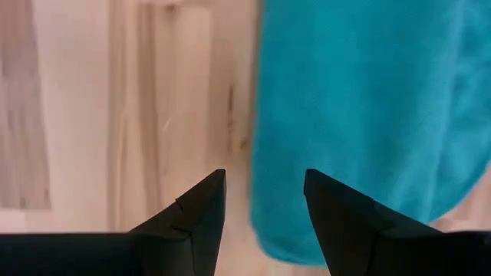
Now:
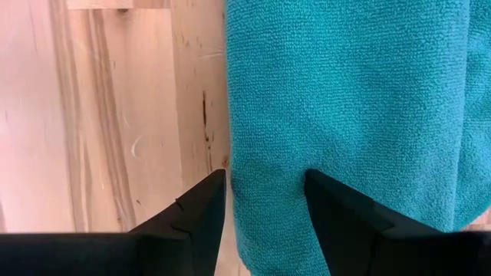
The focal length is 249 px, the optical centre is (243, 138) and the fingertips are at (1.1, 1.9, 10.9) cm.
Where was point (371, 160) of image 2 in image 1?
[371, 155]
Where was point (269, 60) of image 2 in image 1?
[294, 63]
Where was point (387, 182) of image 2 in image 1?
[381, 176]
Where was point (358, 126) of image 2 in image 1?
[364, 124]
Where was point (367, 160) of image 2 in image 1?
[367, 155]
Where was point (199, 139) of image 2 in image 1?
[223, 123]
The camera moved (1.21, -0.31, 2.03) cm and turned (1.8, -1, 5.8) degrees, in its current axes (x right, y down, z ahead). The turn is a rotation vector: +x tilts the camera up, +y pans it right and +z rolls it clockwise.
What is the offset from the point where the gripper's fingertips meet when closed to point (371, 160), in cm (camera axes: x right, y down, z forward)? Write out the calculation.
Same point in image 1: (371, 155)
Lens distortion: small
Without the rotation = (371, 155) rotated by (-1.8, 1, -5.8) degrees = (378, 150)
Disparity in y = 150 − 160 = -10 px
Pixels from centre = 150 − 138 = 12 px
Depth = (focal length × move down − pixels from centre × move ahead) / disparity = (249 × (-0.31) − 12 × 2.03) / (-10) = (-77.19 − 24.36) / (-10) = -101.55 / (-10) = 10.2 cm
Right of the camera = (x − centre x) × depth / focal length = (371 − 243) × 10.2 / 249 = 5.2 cm
Down from the camera = (y − centre y) × depth / focal length = (160 − 138) × 10.2 / 249 = 0.9 cm
From the fingertips = (right, down, depth) − fingertips = (5.2, 0.9, 10.2) − (1.1, 1.9, 10.9) = (4.1, -1.0, -0.7) cm
Between the fingers? maybe
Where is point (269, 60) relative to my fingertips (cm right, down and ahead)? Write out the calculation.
Same point in image 1: (294, 63)
Lens distortion: small
Without the rotation = (294, 63) rotated by (-1.8, 1, -5.8) degrees = (291, 66)
Disparity in x = 291 − 269 = 22 px
Pixels from centre = 291 − 243 = 48 px
Depth = (focal length × move right − pixels from centre × move ahead) / disparity = (249 × 1.21 − 48 × 2.03) / 22 = (301.29 − 97.44) / 22 = 203.85 / 22 = 9.3 cm
Right of the camera = (x − centre x) × depth / focal length = (269 − 243) × 9.3 / 249 = 1.0 cm
Down from the camera = (y − centre y) × depth / focal length = (60 − 138) × 9.3 / 249 = -2.9 cm
From the fingertips = (right, down, depth) − fingertips = (1.0, -2.9, 9.3) − (1.1, 1.9, 10.9) = (-0.1, -4.8, -1.6) cm
Between the fingers? no
